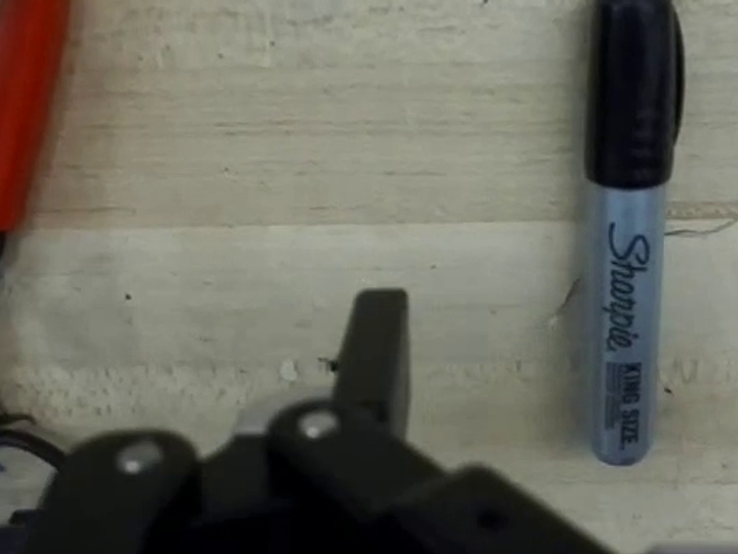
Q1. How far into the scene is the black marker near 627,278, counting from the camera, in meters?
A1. Approximately 0.264 m

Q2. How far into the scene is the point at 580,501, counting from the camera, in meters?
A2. Approximately 0.325 m

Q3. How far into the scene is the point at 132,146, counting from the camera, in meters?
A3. Approximately 0.289 m

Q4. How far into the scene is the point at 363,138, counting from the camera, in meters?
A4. Approximately 0.279 m

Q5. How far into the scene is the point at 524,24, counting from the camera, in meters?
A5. Approximately 0.259 m

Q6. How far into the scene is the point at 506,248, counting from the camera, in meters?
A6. Approximately 0.288 m

